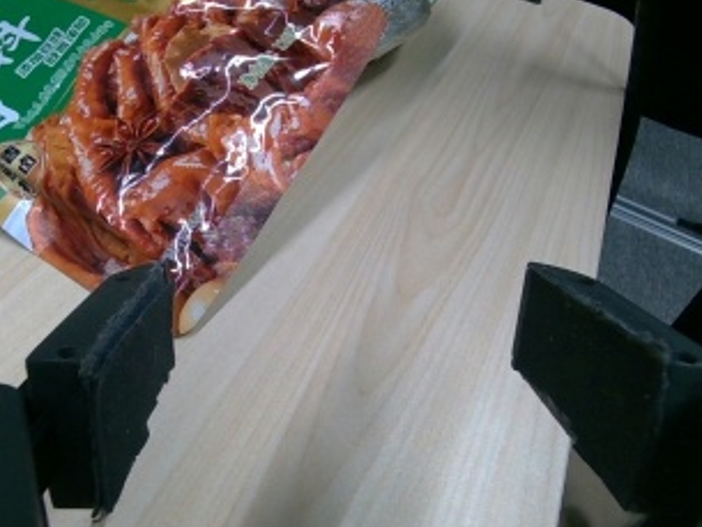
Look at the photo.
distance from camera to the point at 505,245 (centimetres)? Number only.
22.3
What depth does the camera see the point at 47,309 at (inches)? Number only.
6.2
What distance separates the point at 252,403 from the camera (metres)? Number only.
0.154
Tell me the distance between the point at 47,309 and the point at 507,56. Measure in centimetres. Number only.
30.6
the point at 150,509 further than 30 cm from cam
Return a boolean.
False
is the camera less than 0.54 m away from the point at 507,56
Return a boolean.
True
